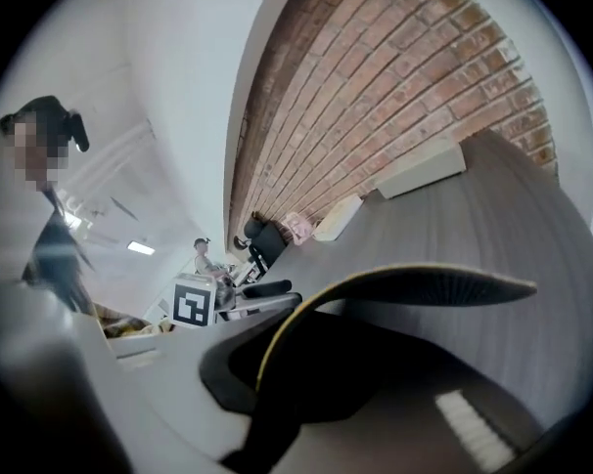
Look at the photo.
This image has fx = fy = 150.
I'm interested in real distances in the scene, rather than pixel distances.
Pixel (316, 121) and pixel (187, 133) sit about 91.6cm from each other.
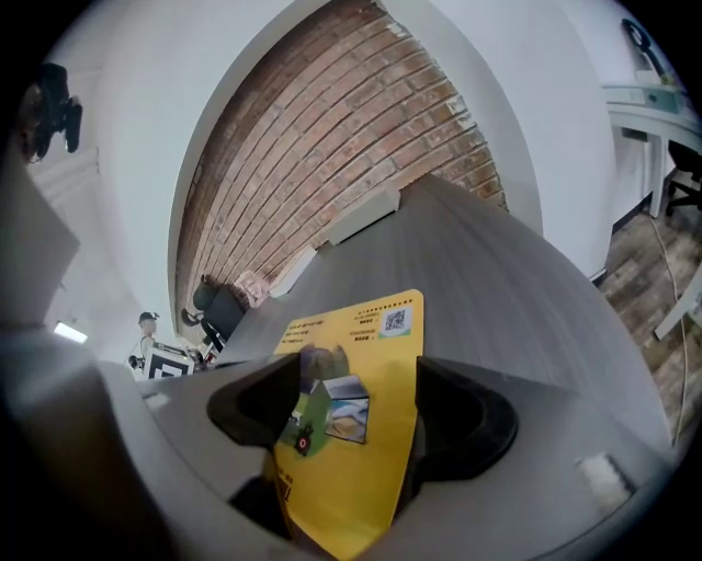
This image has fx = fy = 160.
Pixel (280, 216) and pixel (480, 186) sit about 77.7cm from each other.
